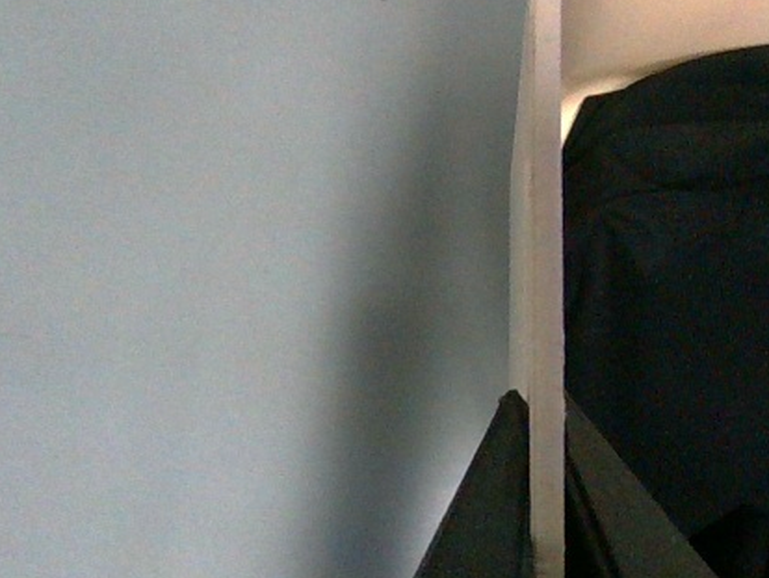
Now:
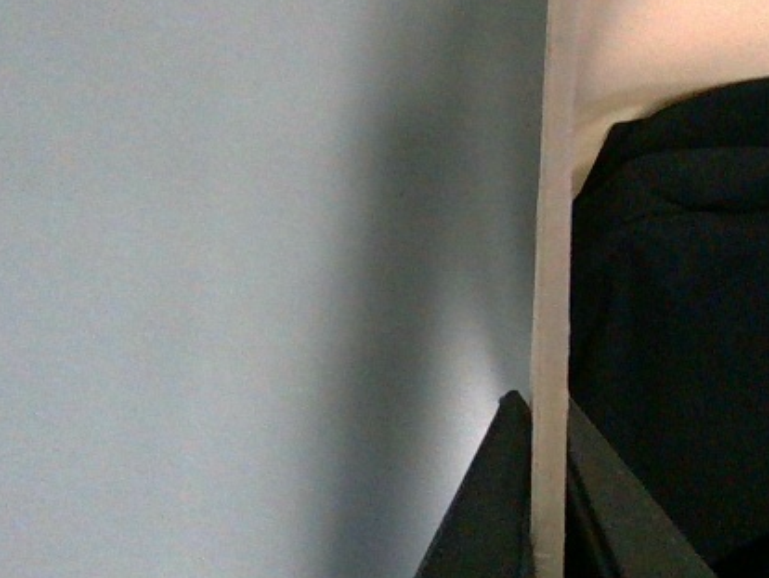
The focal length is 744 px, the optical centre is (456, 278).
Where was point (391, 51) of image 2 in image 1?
[385, 255]
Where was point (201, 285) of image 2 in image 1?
[206, 460]
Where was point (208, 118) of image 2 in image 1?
[223, 309]
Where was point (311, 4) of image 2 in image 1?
[318, 215]
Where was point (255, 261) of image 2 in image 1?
[257, 438]
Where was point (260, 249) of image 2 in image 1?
[263, 428]
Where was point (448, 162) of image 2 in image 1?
[434, 351]
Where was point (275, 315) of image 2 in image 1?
[274, 489]
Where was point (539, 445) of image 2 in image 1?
on the gripper
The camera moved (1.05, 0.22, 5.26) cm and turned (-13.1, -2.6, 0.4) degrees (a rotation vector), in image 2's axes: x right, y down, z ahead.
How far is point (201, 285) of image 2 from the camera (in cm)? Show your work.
Same point in image 1: (206, 460)
Lens distortion: small
Corrected for the turn = (206, 460) rotated by (13.1, 2.6, -0.4) degrees = (250, 287)
Parallax in x = 250 - 201 = 49 px
Pixels from centre = 250 - 456 = -206 px
Depth = (focal length * move right - pixels from centre * move ahead) / parallax = (744 * 1.05 - (-206) * 5.26) / 49 = (781.2 - (-1083.56)) / 49 = 1864.76 / 49 = 38.1 cm
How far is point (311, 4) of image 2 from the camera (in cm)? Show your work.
Same point in image 1: (318, 215)
Lens distortion: small
Corrected for the turn = (318, 215) rotated by (13.1, 2.6, -0.4) degrees = (346, 39)
Parallax in x = 346 - 311 = 35 px
Pixels from centre = 346 - 456 = -110 px
Depth = (focal length * move right - pixels from centre * move ahead) / parallax = (744 * 1.05 - (-110) * 5.26) / 35 = (781.2 - (-578.6)) / 35 = 1359.8 / 35 = 38.9 cm
